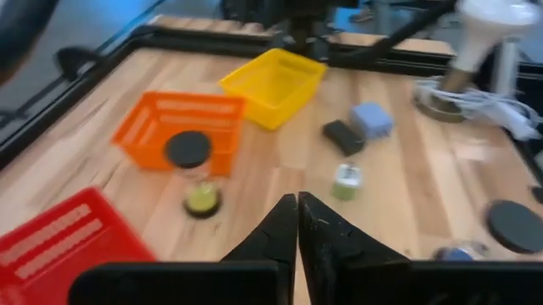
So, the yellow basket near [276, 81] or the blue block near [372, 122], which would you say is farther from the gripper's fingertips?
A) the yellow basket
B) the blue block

A)

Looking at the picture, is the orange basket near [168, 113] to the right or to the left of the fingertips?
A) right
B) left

B)

